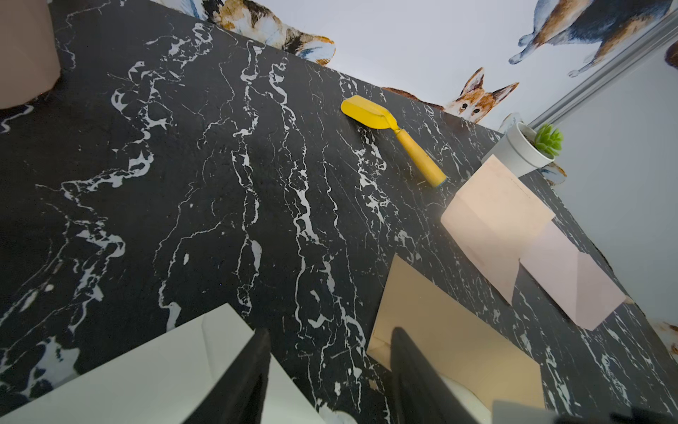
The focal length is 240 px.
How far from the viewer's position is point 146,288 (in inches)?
6.53

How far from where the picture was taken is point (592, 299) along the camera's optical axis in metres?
0.389

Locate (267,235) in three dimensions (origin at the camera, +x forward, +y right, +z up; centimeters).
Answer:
(22.3, -6.0, -2.5)

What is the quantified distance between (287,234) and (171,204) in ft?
0.331

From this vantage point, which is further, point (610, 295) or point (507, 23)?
point (507, 23)

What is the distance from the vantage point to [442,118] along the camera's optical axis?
54.3 cm

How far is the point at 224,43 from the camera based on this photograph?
13.35 inches

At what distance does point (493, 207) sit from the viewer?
399 mm

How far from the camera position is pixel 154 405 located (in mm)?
134

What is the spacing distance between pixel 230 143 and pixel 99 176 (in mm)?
110

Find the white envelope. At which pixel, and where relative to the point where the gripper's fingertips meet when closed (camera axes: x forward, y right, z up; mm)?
[147, 366], offset (46, -110, -39)

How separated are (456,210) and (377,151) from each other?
6.04 inches

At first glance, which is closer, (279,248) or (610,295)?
(279,248)

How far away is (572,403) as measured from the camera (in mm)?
279

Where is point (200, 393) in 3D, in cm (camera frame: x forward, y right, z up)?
(14.5, -8.0, -10.7)

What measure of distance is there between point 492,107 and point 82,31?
2.571ft

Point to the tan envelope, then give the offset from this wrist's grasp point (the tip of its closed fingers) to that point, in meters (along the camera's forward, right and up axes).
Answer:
(451,330), offset (0.163, 0.131, -0.076)

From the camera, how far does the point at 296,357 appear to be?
183 millimetres

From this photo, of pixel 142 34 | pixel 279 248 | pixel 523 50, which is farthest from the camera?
pixel 523 50
